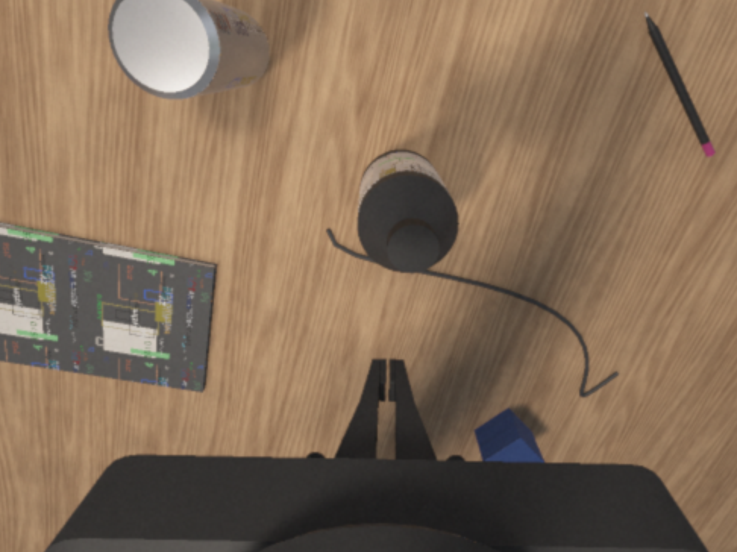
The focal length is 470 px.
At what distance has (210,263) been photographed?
0.43 m

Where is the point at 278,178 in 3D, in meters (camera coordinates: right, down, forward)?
(-0.074, -0.081, 0.396)

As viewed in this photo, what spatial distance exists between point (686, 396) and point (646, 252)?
7.29 inches

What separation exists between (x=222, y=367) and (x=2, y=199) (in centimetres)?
22.9

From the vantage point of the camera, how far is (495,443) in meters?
0.47

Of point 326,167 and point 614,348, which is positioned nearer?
point 326,167

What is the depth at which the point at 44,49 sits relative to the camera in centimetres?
35.9

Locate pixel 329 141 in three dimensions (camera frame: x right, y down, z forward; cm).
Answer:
(-3.1, -10.8, 38.4)

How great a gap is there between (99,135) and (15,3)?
97mm

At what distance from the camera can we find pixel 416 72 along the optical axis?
361 mm

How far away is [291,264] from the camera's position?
1.405 feet

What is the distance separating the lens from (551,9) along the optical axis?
0.34 meters

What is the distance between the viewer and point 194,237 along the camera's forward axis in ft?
1.37

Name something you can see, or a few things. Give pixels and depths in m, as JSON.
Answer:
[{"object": "can", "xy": [184, 41], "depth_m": 0.235}, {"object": "cube", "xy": [507, 440], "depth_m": 0.462}, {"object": "bottle", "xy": [405, 213], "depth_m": 0.283}, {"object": "pen", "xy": [680, 87], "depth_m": 0.356}, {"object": "book", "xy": [90, 305], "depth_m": 0.436}]

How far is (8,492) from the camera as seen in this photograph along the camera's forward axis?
1.779ft

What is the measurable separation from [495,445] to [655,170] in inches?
11.65
